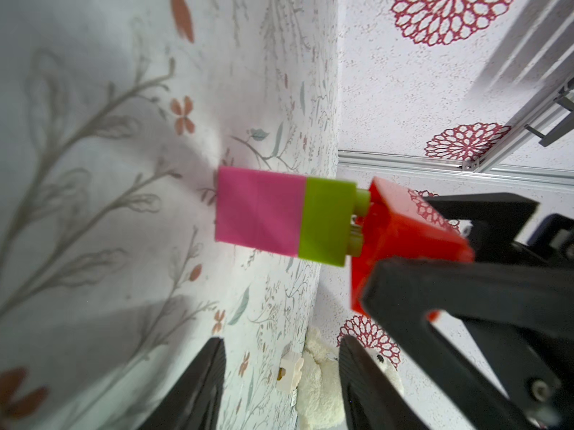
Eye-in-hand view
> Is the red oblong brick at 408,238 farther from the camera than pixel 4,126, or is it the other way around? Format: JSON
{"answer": "red oblong brick at 408,238"}
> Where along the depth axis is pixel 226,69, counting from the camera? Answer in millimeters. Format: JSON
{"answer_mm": 96}
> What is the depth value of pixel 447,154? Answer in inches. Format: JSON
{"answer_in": 27.7}
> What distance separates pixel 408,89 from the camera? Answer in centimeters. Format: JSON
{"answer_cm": 51.7}
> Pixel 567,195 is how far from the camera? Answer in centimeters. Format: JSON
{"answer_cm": 65.6}
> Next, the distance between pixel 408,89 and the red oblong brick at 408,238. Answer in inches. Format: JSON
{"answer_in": 22.1}
